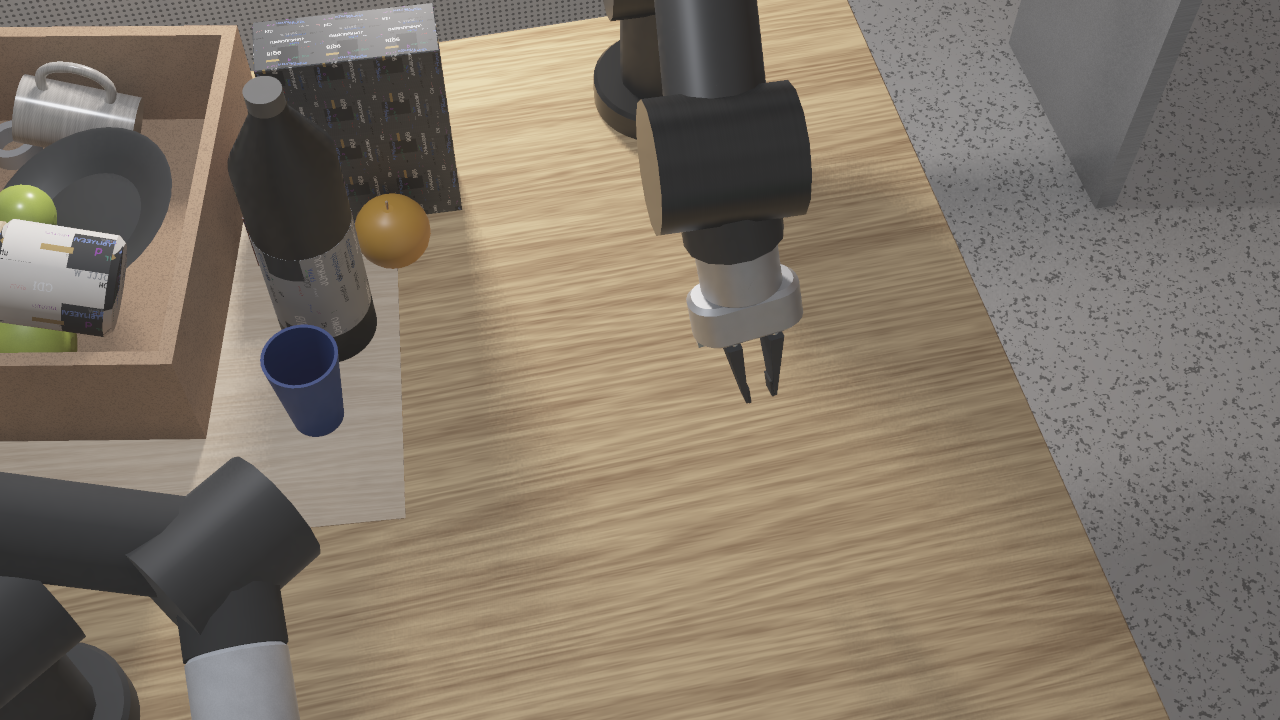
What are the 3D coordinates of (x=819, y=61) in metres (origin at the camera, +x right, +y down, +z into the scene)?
(0.194, -0.323, 1.582)

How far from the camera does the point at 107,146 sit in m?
1.39

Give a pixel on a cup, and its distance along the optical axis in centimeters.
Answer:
(301, 365), 129.7 centimeters

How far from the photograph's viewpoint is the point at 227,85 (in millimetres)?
1395

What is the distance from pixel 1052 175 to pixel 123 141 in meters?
1.53

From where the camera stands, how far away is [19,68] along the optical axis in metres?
1.46

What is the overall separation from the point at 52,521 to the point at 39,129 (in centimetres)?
58.9

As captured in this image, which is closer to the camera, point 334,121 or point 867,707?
point 867,707

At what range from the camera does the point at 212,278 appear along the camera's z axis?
52.58 inches

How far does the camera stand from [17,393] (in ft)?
4.07

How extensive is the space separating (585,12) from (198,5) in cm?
49.6

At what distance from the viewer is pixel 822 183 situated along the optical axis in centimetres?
148.5

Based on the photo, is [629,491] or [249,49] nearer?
[629,491]

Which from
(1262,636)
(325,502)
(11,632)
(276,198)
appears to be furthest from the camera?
(1262,636)

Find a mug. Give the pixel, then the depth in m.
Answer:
(69, 106), 1.422 m

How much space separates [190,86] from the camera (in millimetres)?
1483

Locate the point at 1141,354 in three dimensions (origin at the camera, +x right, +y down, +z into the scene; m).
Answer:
(0.748, -0.008, 2.182)

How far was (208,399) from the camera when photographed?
131.8 cm

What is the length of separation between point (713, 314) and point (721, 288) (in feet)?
0.08
